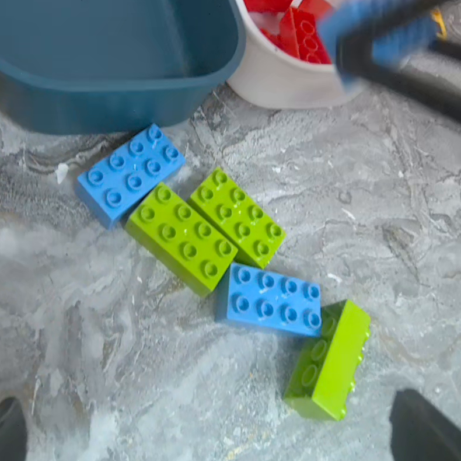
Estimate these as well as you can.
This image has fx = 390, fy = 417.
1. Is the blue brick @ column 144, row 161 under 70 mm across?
yes
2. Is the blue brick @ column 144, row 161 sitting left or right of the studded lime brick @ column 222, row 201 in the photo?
left
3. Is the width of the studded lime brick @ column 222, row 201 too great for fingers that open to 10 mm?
yes
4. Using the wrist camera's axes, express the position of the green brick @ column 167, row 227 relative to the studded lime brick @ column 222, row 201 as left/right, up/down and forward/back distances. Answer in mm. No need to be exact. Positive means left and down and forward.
(33, 14, -23)
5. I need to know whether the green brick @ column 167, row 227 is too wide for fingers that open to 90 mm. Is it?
no
